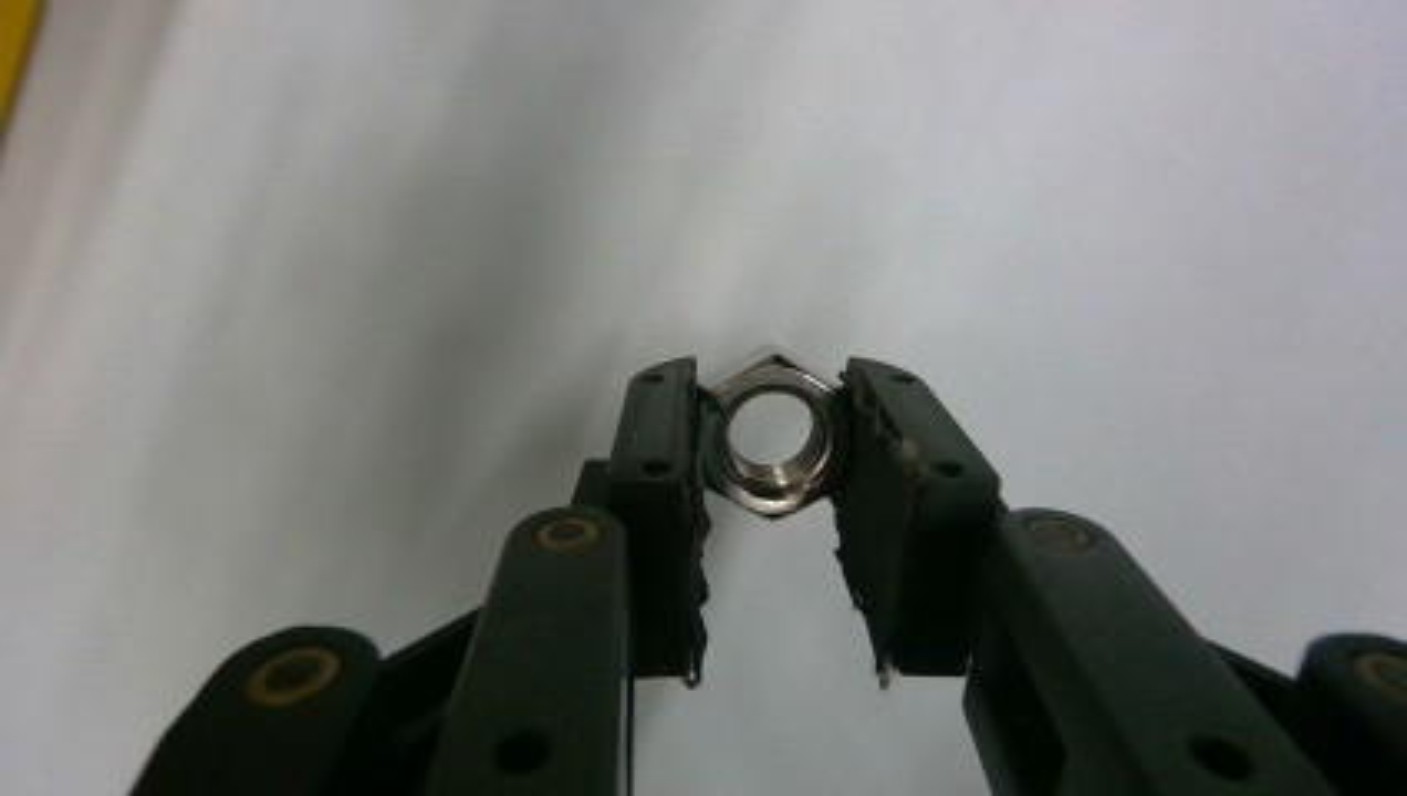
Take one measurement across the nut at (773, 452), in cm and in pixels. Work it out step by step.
True size: about 2.5 cm
Edges: (773, 349), (773, 515)
Size in the image = 515 - 349 = 166 px
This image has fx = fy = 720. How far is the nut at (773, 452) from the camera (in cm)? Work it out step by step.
Distance from the camera = focal length * true size / size in the image = 720 * 2.5 / 166 = 10.8 cm
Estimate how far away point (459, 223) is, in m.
0.14
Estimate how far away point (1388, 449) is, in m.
0.15
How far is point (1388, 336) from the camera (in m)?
0.14
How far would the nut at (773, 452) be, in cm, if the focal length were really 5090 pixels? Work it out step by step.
Distance from the camera = focal length * true size / size in the image = 5090 * 2.5 / 166 = 76.7 cm
